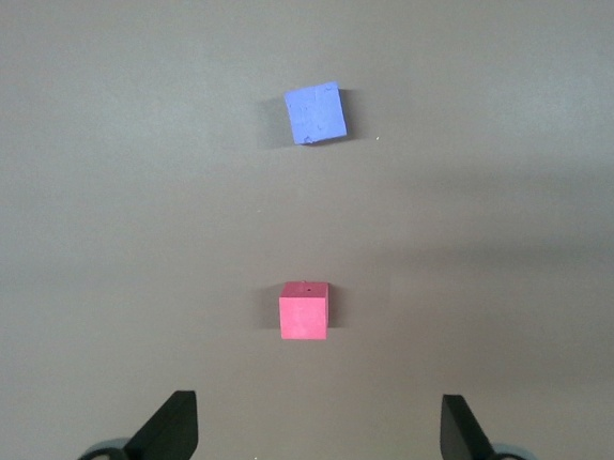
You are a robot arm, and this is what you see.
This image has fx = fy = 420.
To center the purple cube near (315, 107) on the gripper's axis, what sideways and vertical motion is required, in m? left: 0.025, up: 0.209
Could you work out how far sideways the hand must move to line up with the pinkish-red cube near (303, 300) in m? left: 0.045
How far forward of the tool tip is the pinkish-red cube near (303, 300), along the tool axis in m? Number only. 0.368
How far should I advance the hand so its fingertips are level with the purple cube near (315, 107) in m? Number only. 0.325
